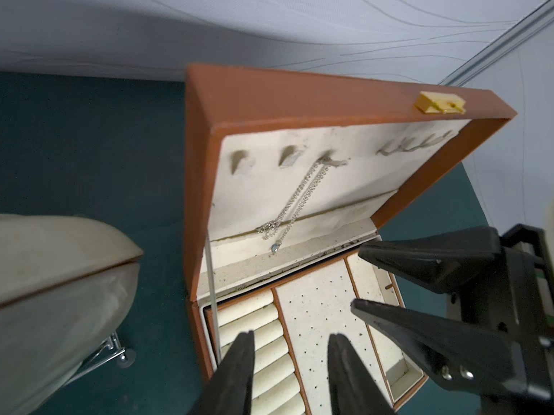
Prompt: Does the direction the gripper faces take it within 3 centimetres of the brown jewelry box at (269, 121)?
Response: no

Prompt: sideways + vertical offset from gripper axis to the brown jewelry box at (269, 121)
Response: 0.7 centimetres left, 7.7 centimetres up

